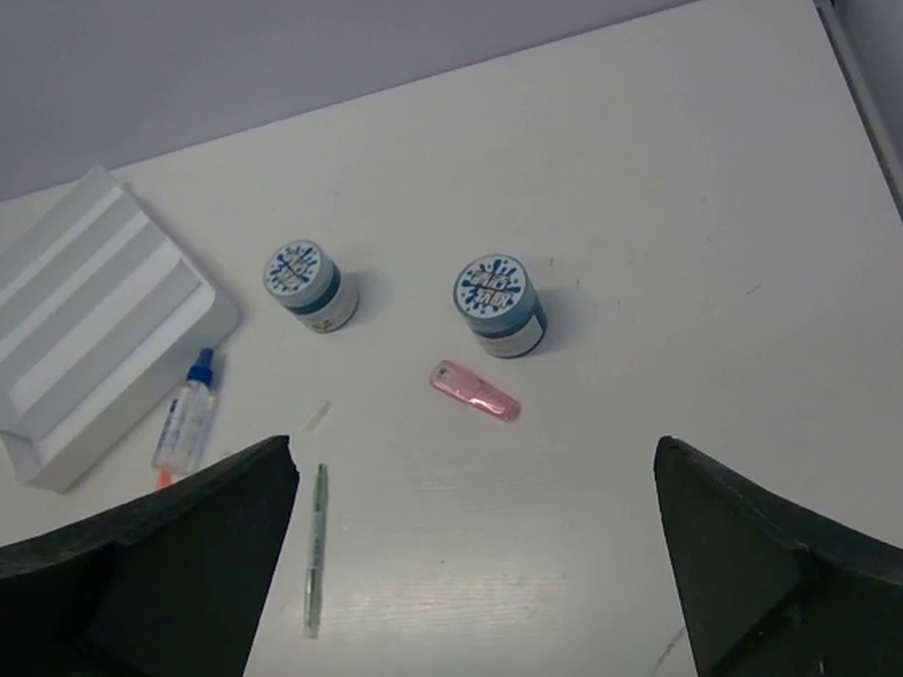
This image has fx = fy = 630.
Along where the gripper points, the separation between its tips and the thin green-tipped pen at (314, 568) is 13.1 centimetres.
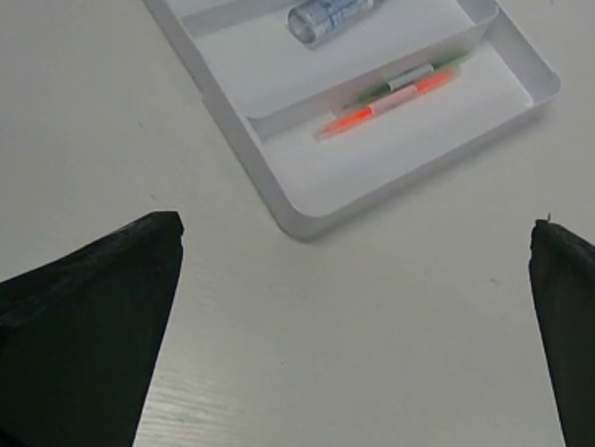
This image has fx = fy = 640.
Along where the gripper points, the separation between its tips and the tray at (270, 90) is 27.4 centimetres.
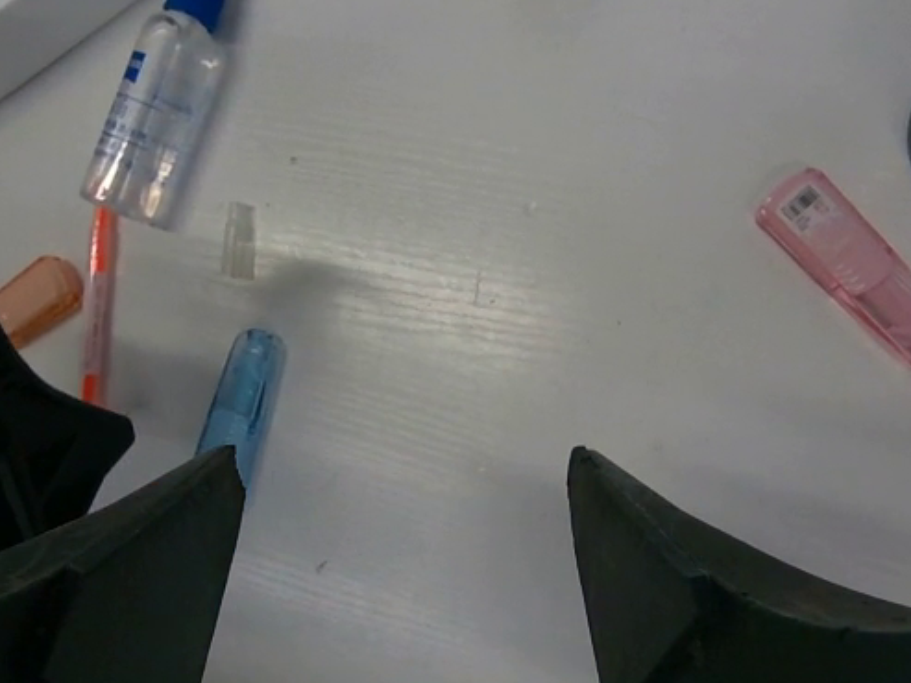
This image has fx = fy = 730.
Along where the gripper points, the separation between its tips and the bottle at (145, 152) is 19.5 centimetres.
